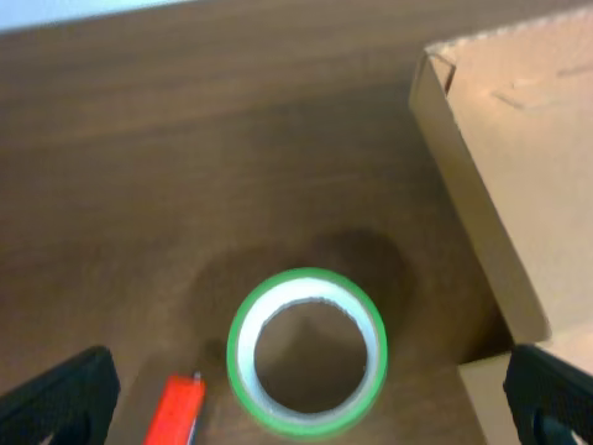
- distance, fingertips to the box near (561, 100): 21 centimetres
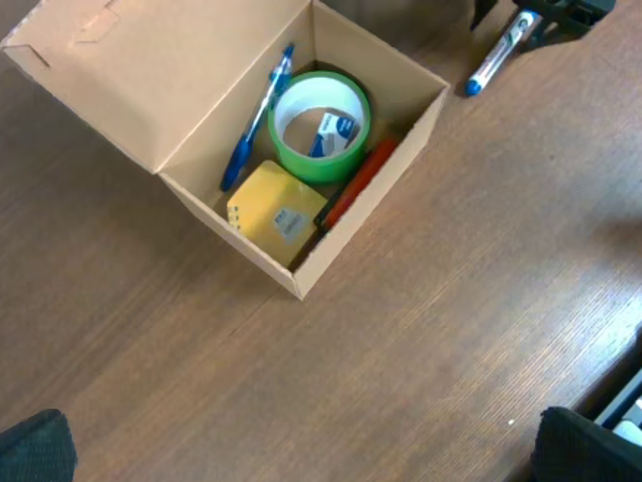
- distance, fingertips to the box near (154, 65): 36 centimetres
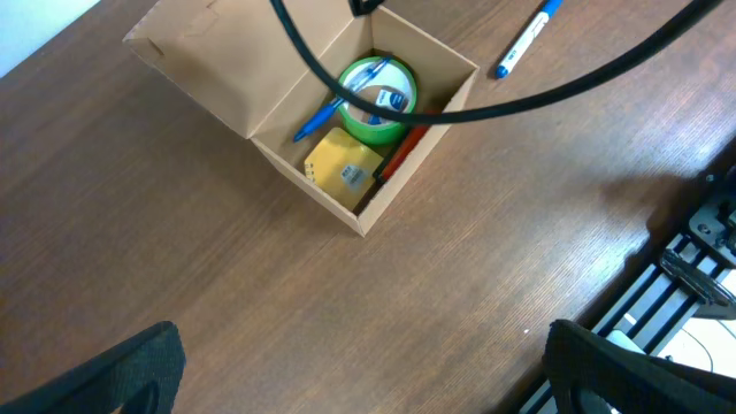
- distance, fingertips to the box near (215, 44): 38 centimetres
